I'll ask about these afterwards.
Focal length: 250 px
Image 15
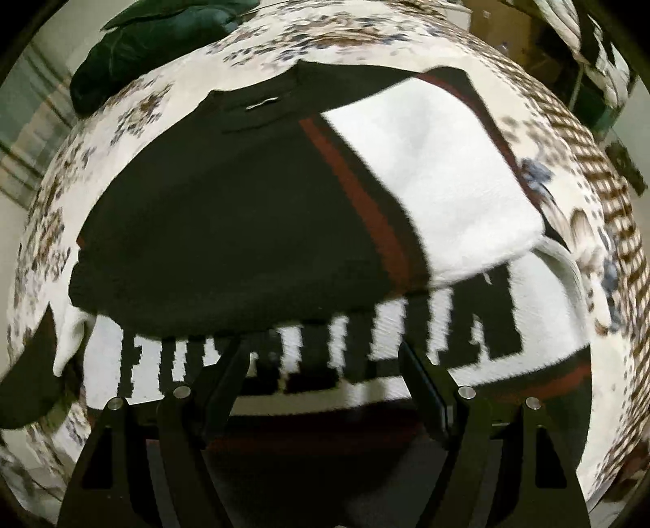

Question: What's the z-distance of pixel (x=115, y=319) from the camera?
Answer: 210 mm

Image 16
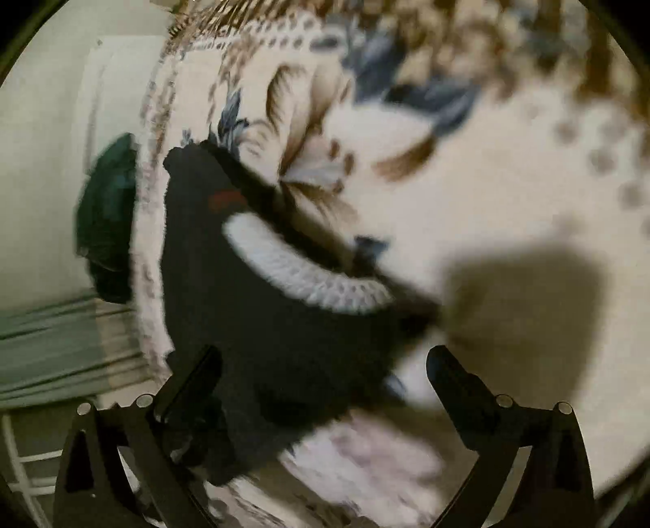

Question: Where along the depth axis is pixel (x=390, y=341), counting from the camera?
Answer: 117 mm

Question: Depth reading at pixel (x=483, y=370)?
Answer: 92 mm

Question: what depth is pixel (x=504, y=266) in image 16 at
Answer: 81 mm

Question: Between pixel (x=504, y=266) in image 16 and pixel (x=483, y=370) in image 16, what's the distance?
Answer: 49 mm

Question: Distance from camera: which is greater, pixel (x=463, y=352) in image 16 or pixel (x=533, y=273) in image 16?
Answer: pixel (x=463, y=352) in image 16

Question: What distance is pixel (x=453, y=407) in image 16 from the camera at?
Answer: 72 mm

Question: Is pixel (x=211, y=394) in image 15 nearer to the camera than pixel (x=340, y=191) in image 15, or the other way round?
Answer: pixel (x=211, y=394) in image 15

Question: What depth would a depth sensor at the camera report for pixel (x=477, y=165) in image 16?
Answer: 81 mm

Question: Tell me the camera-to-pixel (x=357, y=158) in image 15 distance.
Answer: 207 mm

